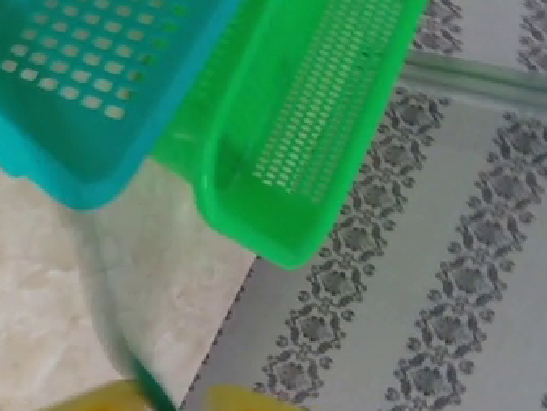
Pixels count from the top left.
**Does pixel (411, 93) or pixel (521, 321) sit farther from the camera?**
pixel (411, 93)

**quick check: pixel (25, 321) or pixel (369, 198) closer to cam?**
pixel (25, 321)

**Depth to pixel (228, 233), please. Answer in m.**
0.428 m

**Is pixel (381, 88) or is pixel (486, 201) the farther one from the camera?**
pixel (486, 201)

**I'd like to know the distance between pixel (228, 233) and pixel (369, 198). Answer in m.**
0.409 m

